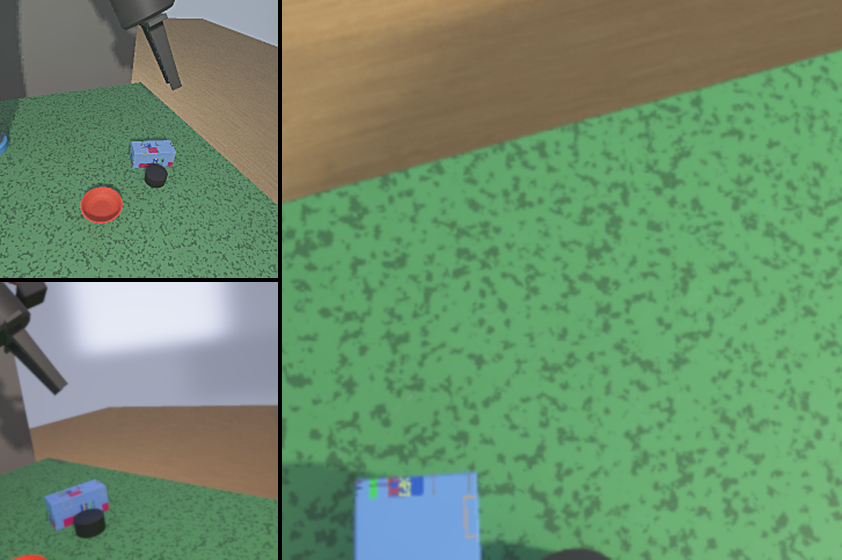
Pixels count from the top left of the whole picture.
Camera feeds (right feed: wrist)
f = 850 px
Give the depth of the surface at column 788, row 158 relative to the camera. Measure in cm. I'd estimate 46.3cm.
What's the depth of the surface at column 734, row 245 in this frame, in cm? 43.7cm or so.
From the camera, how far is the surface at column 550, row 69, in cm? Around 123.1cm.
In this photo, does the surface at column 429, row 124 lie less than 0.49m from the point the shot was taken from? no
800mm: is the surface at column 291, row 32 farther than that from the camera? yes
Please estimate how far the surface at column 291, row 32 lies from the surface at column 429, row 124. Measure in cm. ~23.2cm
